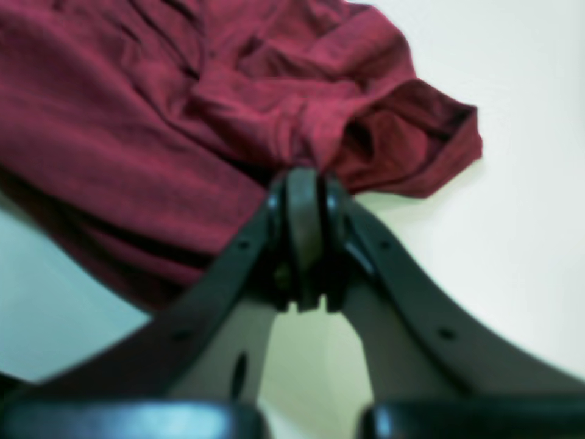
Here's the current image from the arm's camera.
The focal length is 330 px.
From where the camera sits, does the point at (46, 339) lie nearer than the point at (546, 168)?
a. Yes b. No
a
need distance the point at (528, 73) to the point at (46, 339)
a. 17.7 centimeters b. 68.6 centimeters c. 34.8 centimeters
c
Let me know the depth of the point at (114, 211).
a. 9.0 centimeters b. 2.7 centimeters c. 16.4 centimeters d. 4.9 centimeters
c
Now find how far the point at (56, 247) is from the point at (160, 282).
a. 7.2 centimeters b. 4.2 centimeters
a
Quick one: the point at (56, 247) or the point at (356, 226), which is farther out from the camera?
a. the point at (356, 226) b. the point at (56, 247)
b
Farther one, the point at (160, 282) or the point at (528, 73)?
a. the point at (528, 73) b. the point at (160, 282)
a
